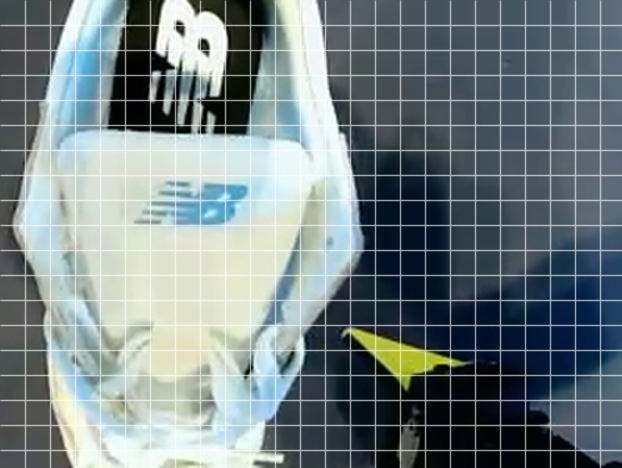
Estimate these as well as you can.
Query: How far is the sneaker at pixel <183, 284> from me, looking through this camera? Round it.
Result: 5 inches
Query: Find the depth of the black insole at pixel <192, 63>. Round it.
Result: 7 inches
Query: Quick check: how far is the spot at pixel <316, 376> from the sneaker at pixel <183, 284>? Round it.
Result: 6 inches
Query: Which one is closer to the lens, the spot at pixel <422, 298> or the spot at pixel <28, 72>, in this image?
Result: the spot at pixel <28, 72>
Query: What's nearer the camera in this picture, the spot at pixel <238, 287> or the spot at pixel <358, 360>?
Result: the spot at pixel <358, 360>
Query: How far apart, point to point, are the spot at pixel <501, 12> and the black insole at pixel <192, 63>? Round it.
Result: 8 inches
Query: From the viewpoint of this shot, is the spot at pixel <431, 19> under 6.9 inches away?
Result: no
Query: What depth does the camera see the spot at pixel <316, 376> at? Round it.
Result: 10 inches
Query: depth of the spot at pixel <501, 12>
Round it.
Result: 10 inches
